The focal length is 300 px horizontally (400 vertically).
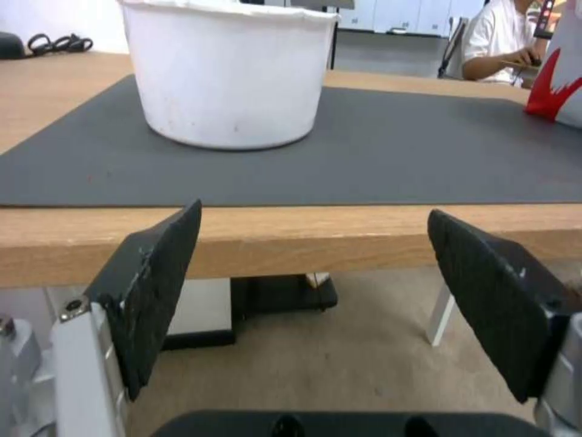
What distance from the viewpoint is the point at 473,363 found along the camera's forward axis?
115.3 cm

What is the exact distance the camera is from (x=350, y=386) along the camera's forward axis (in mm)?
1040

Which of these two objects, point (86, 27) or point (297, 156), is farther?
point (86, 27)

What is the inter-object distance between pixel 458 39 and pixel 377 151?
7.300ft

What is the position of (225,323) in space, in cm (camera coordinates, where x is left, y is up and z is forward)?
(24.5, -29.1, 111.0)

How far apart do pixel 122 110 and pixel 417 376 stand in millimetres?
1134

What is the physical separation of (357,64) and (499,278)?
3.199 meters

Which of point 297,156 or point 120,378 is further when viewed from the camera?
point 297,156

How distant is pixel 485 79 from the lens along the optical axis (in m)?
1.851

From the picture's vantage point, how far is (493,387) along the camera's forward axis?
3.565 ft

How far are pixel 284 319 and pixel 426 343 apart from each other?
58.8 centimetres

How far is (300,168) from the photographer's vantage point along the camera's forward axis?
0.283 m

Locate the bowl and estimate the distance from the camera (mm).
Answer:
(228, 73), 251 mm

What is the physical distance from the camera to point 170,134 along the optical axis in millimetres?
289

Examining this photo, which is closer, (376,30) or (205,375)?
(205,375)

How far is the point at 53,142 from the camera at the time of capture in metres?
0.271

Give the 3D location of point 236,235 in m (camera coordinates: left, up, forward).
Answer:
(0.037, -0.008, 0.203)

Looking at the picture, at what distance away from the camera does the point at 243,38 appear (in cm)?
24.0
